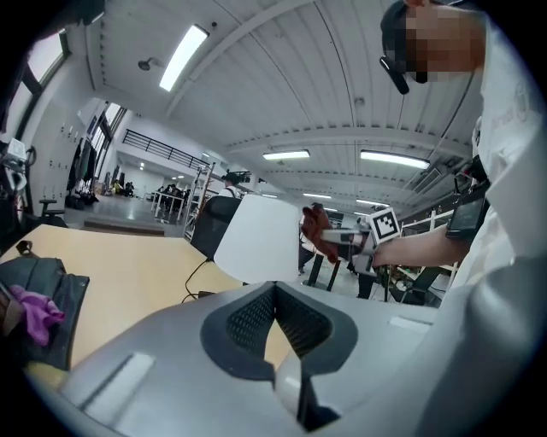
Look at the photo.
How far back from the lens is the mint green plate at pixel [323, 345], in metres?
mint green plate not found
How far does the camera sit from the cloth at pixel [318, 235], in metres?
0.302 m
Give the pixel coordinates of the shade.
[261, 239]
